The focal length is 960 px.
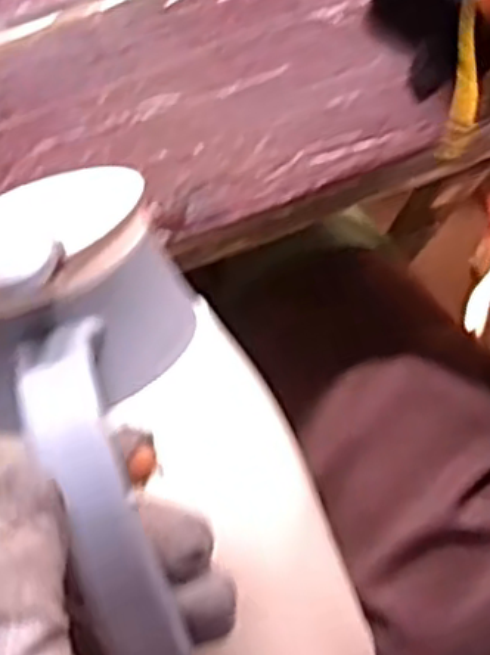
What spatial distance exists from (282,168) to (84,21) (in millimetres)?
120

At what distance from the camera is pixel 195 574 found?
1.053ft

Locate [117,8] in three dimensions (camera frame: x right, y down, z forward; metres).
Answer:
(-0.062, -0.154, 0.446)

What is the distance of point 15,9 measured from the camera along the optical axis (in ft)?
1.461

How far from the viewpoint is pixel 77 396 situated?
0.310 m

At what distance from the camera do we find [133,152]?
1.441 ft

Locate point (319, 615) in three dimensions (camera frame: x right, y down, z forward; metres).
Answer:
(0.031, 0.115, 0.422)

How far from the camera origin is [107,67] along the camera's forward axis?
1.445ft

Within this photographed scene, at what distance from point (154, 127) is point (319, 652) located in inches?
9.22

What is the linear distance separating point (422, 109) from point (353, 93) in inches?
1.38

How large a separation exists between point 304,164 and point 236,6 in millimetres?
85

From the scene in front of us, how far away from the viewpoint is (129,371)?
36.8 cm

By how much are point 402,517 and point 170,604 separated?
0.192 metres

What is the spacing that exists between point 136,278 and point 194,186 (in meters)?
0.076

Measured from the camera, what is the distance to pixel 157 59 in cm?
44.1

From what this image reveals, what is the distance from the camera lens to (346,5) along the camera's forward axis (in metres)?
0.454

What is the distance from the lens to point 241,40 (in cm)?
44.3

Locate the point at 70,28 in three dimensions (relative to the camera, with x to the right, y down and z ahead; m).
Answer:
(-0.084, -0.143, 0.444)
